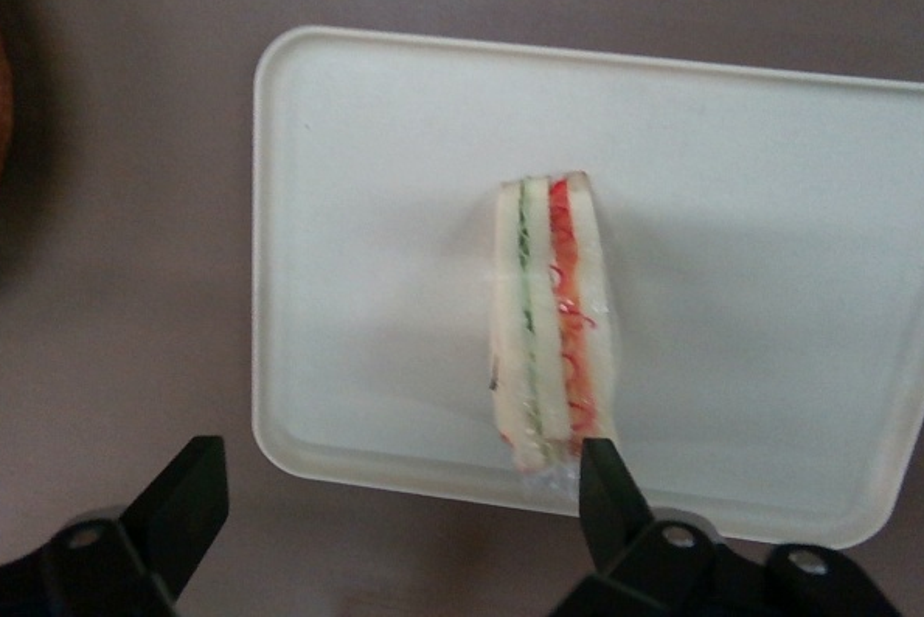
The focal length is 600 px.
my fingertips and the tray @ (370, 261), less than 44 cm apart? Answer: yes
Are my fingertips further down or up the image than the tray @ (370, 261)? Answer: down
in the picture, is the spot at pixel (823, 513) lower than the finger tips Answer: yes
